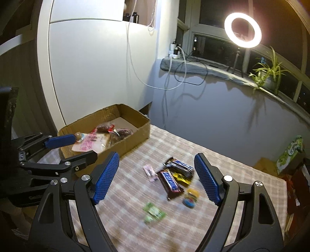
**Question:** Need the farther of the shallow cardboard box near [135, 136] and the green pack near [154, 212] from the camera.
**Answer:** Of the shallow cardboard box near [135, 136] and the green pack near [154, 212], the one farther from the camera is the shallow cardboard box.

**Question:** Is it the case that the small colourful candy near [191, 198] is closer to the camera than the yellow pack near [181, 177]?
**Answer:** yes

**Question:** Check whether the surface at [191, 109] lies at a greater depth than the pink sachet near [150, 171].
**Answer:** yes

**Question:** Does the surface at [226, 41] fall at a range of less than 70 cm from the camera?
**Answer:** no

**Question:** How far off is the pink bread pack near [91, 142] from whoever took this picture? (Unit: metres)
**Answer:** Measured from the camera, the pink bread pack near [91, 142] is 0.275 m away.

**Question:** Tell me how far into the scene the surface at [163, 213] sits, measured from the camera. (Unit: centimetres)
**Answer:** The range from the camera to the surface at [163, 213] is 18.6 cm.

